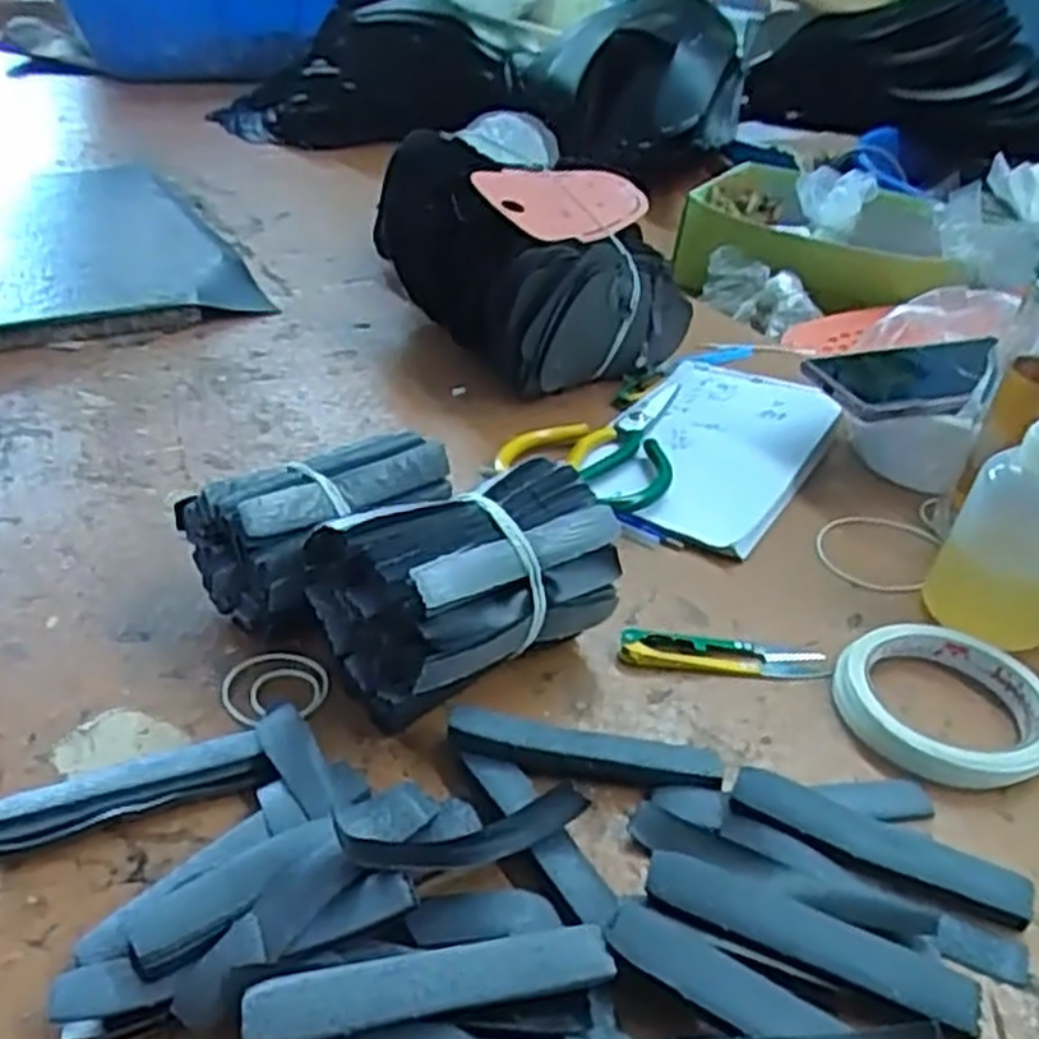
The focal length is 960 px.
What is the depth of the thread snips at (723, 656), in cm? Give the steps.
Edge pixels: (620, 645), (830, 670)
Actual size ~ 10.6 cm
Size in pixels = sqrt((830 - 620)**2 + (670 - 645)**2) = 211 px
Depth = focal length * actual size / size in pixels = 960 * 10.6 / 211 = 48.2 cm
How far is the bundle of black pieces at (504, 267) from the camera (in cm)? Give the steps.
Edge pixels: (379, 195), (682, 343)
Actual size ~ 26.1 cm
Size in pixels = sqrt((682 - 379)**2 + (343 - 195)**2) = 337 px
Depth = focal length * actual size / size in pixels = 960 * 26.1 / 337 = 74.4 cm
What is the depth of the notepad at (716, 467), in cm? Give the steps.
Edge pixels: (619, 415), (790, 501)
Actual size ~ 12.9 cm
Size in pixels = sqrt((790 - 619)**2 + (501 - 415)**2) = 191 px
Depth = focal length * actual size / size in pixels = 960 * 12.9 / 191 = 64.8 cm
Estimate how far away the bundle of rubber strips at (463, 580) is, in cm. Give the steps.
Edge pixels: (318, 620), (619, 527)
Actual size ~ 14.7 cm
Size in pixels = sqrt((619 - 318)**2 + (620 - 527)**2) = 315 px
Depth = focal length * actual size / size in pixels = 960 * 14.7 / 315 = 44.8 cm
